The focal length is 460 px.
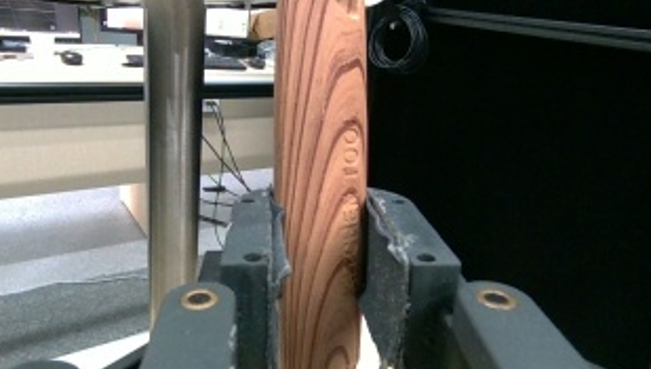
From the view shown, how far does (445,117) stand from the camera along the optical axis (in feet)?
4.090

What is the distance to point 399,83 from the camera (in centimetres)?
135.3

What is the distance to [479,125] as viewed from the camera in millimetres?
1176

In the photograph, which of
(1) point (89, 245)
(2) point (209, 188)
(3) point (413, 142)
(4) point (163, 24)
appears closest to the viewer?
(4) point (163, 24)

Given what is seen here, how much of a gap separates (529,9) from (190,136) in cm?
110.7

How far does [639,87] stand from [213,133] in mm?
1352

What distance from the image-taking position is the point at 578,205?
1.019m

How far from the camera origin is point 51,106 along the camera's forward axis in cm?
144.7

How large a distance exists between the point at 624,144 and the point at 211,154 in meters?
1.367

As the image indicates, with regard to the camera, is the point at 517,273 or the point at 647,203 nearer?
the point at 647,203

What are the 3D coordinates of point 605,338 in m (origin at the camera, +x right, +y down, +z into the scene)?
(0.578, 0.320, 0.995)

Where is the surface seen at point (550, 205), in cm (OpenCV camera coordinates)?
(49.5, 4.7, 106.0)

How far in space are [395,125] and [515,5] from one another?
1.427ft

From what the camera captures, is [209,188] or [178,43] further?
[209,188]

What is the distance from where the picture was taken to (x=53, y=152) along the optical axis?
1502 mm

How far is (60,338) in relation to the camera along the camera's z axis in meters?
1.388

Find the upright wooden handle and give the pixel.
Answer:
[321, 171]

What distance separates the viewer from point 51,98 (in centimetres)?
104.5
